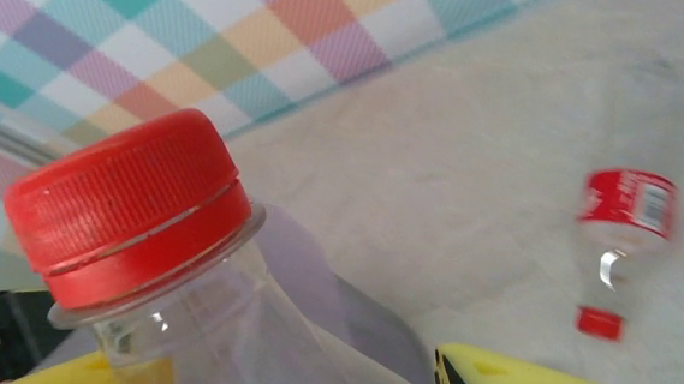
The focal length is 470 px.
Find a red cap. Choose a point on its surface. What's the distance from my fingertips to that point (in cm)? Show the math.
Where the fingertips would meet: pixel (301, 365), depth ≈ 9.3 cm
Red cap: pixel (125, 204), depth ≈ 6.5 cm
Forward = object depth - fingertip depth = 6.5 - 9.3 = -2.8 cm
Right of the fingertips ≈ -2.5 cm
Down from the fingertips ≈ -3.3 cm
Total distance = √(forward² + right² + down²) = √((-2.8)² + (-2.5)² + (-3.3)²) = 5.0 cm
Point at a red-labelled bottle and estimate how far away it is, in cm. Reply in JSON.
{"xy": [626, 208], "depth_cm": 35.6}
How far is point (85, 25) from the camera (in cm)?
66.6
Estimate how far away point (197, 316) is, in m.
0.070
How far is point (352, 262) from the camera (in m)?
0.564
